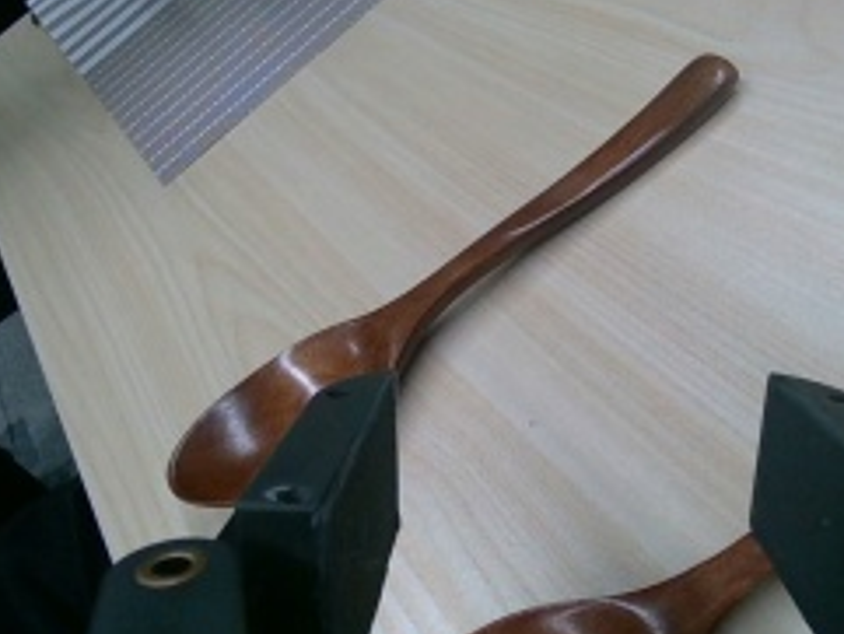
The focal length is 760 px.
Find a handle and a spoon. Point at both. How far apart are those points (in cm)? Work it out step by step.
Handle: at (702, 82), depth ~ 20.6 cm
Spoon: at (365, 345), depth ~ 19.8 cm
Gap in the image plane ~ 11.4 cm
Depth gap = 20.6 - 19.8 = 0.8 cm
Distance = sqrt(gap in the image plane**2 + depth gap**2) = sqrt(11.4**2 + 0.8**2) = 11.4 cm
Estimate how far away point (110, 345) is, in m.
0.265
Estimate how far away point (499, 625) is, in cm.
14.7
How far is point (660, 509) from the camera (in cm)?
15.7
